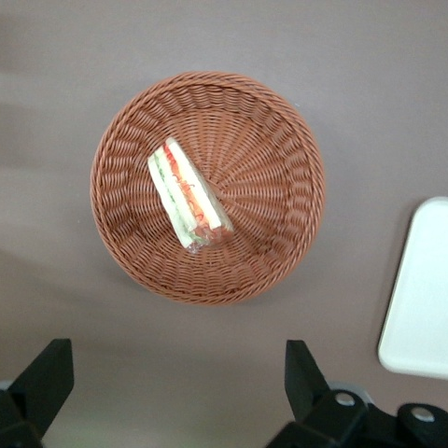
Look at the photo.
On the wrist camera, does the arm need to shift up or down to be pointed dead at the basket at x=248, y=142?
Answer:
Up
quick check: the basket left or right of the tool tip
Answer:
Right
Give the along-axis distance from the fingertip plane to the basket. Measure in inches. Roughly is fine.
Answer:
13 inches
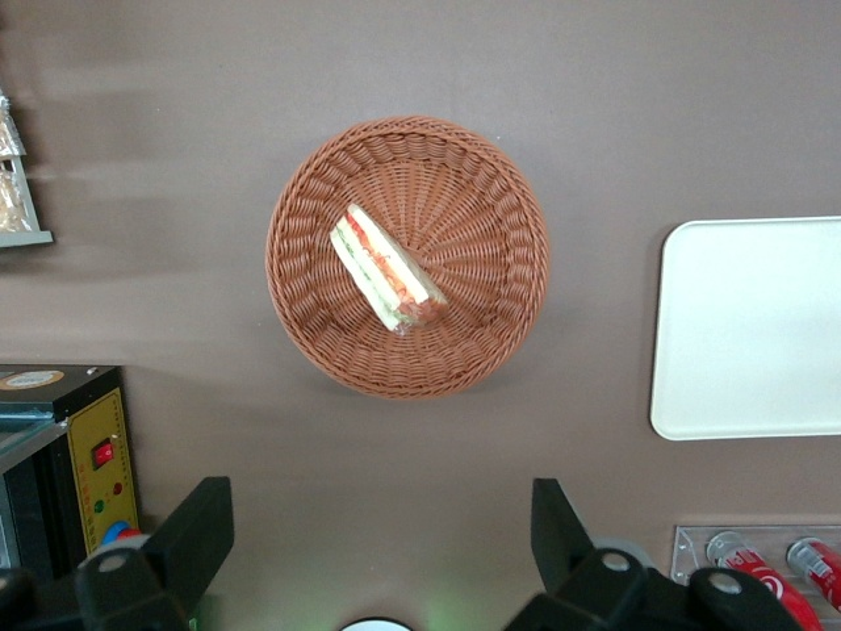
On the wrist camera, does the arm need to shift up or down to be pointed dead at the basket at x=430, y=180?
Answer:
Up
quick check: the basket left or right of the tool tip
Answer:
Right
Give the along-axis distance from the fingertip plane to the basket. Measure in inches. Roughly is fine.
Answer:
16 inches
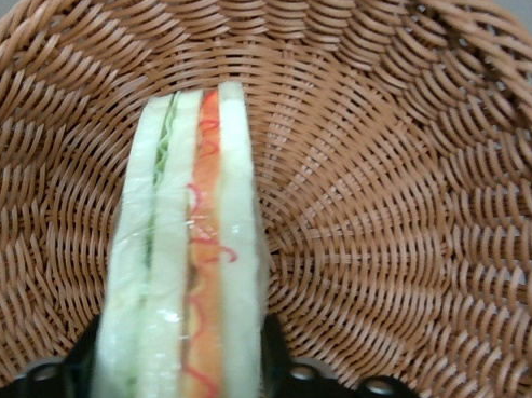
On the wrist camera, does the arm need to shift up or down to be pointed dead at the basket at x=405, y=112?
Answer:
Up
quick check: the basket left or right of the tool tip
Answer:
Right
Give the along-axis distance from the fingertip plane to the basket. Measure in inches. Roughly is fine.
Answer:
2 inches
